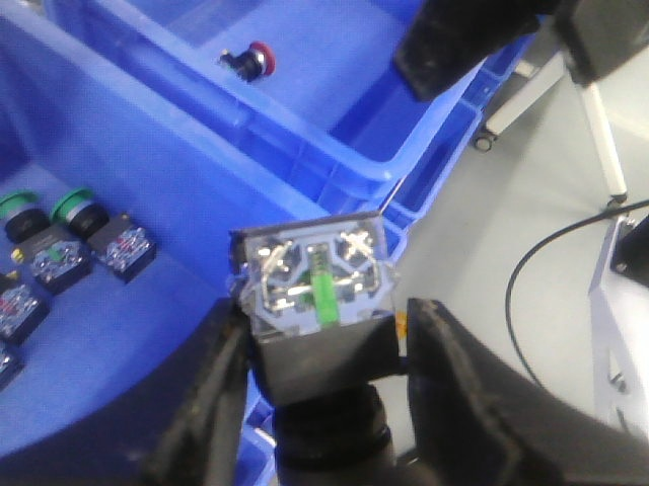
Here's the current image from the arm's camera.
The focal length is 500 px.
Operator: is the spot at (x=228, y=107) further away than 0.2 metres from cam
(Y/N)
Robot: Y
